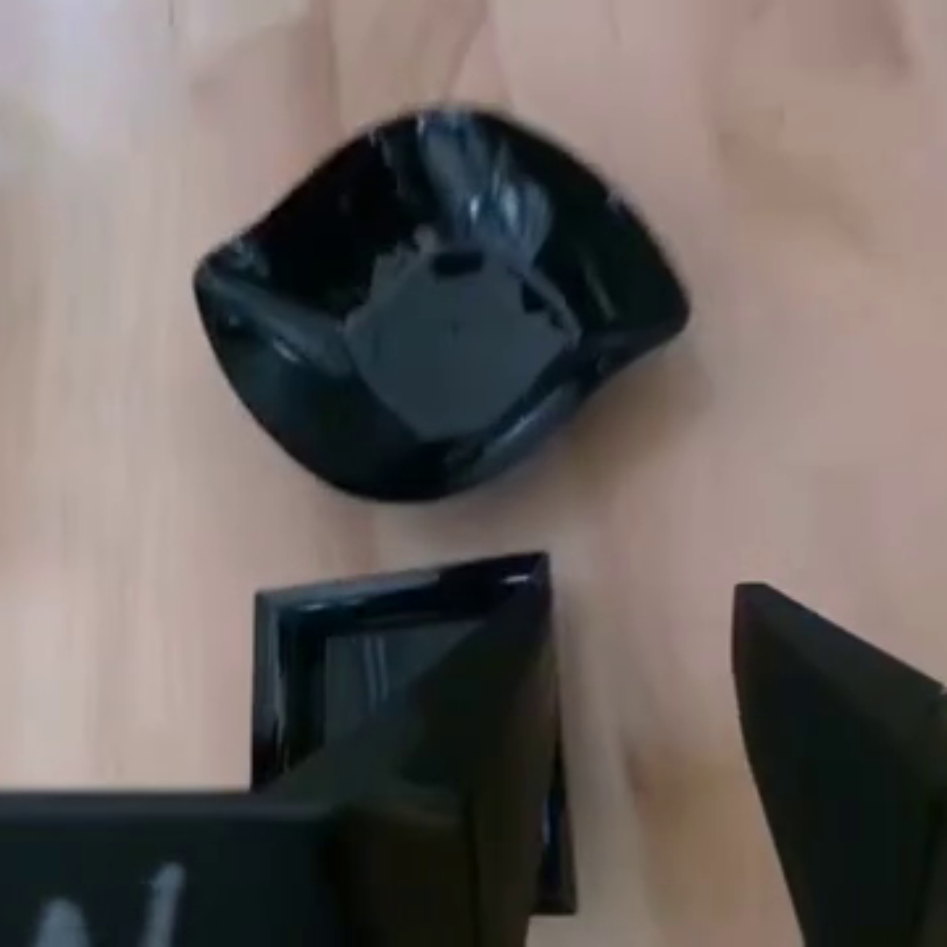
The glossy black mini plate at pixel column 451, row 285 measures nine centimetres across.
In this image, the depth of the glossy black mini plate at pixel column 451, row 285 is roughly eighteen centimetres.
